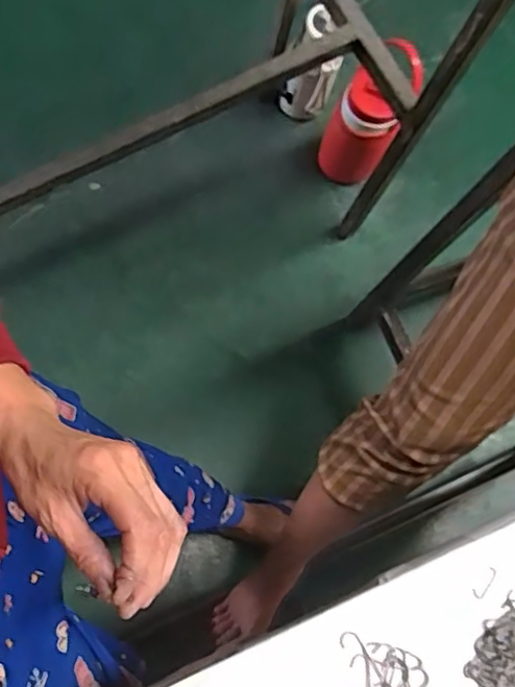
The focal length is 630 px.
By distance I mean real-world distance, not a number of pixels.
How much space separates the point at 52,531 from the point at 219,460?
93.8 centimetres

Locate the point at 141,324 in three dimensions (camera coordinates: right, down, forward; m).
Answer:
(-0.237, -0.027, 1.270)

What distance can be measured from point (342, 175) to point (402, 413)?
78.7 centimetres

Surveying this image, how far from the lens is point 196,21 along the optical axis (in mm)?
1413

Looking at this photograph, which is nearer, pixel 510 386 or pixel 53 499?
pixel 53 499

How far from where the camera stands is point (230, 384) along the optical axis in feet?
4.221

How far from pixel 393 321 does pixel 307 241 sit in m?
0.282

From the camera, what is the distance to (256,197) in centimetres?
145.2

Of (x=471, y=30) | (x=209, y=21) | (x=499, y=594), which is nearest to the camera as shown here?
(x=499, y=594)

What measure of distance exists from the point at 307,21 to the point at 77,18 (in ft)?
1.594

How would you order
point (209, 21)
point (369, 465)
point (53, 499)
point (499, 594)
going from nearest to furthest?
point (53, 499)
point (499, 594)
point (369, 465)
point (209, 21)

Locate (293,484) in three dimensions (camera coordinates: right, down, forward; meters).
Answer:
(0.064, 0.281, 1.226)

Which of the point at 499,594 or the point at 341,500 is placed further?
the point at 341,500

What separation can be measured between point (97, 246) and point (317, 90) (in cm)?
53.2

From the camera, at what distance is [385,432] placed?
2.665ft

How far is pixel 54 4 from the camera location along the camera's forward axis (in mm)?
1454

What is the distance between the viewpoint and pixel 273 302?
4.474 feet

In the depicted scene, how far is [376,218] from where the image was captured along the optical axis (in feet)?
4.886

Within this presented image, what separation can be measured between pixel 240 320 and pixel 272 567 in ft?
1.698

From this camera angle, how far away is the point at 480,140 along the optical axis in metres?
1.571

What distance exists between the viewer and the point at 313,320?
1.369m

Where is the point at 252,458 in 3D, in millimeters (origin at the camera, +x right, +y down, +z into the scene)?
(-14, 235, 1244)

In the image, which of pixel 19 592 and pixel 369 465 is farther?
pixel 369 465
